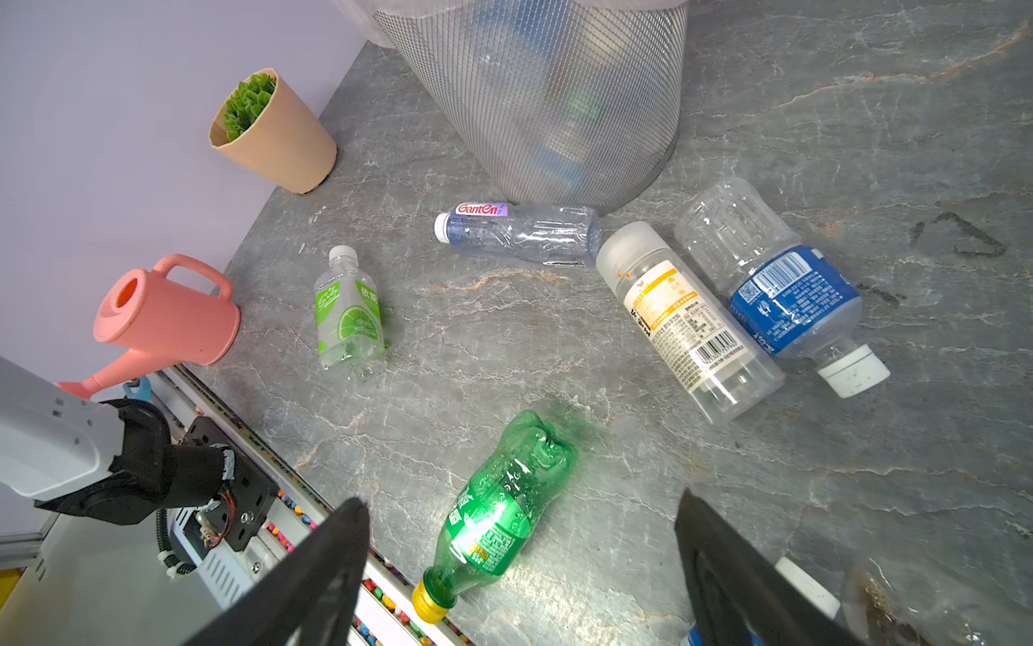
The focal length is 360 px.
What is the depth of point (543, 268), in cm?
38.6
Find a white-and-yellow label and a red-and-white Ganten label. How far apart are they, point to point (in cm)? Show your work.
White-and-yellow label: at (687, 324), depth ~ 25.6 cm
Red-and-white Ganten label: at (480, 210), depth ~ 37.2 cm
Gap in the image plane ~ 19.1 cm
Depth gap = 37.2 - 25.6 = 11.6 cm
Total distance = sqrt(gap in the image plane**2 + depth gap**2) = sqrt(19.1**2 + 11.6**2) = 22.3 cm
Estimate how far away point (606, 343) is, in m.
0.33
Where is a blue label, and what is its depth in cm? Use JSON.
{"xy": [782, 290], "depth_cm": 24.0}
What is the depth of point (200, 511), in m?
0.44
